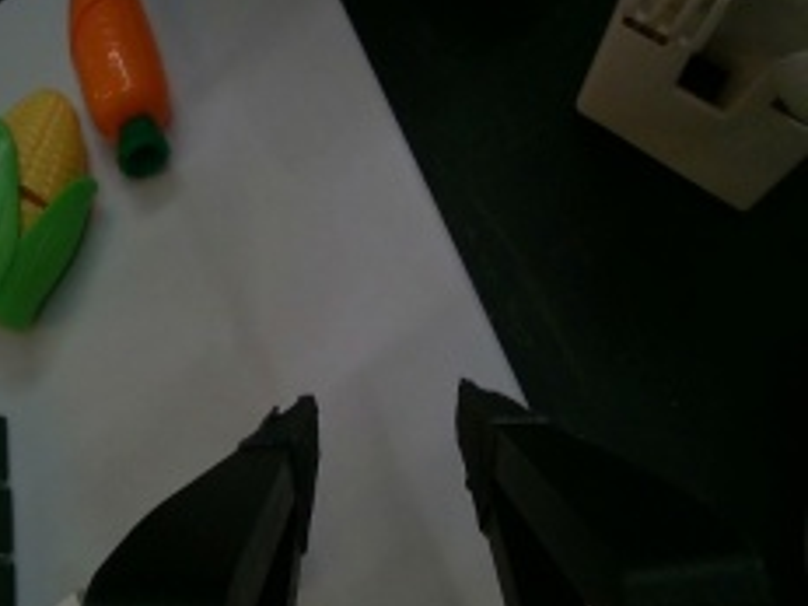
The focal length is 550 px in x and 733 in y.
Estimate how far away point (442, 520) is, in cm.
17.7
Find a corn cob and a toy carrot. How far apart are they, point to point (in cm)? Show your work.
Corn cob: pixel (19, 201), depth ≈ 17.5 cm
Toy carrot: pixel (113, 43), depth ≈ 18.9 cm
Offset in the image plane ≈ 5.0 cm
Depth offset = 18.9 − 17.5 = 1.4 cm
Straight-line distance = √(offset in the image plane² + depth offset²) = √(5.0² + 1.4²) = 5.2 cm
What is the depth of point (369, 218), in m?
0.200
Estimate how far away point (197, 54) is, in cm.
22.0
